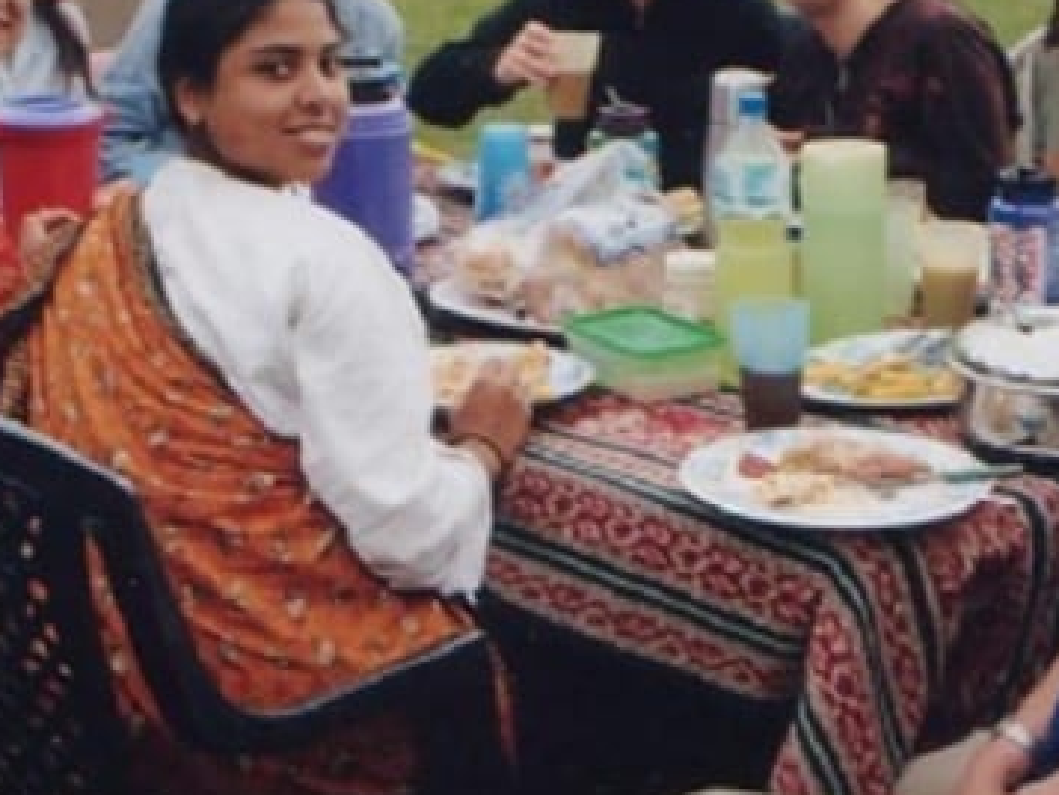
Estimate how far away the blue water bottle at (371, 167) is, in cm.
382.0
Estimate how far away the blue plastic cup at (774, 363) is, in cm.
306.2
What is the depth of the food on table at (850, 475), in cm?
288.3
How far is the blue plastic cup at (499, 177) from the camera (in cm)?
412.7
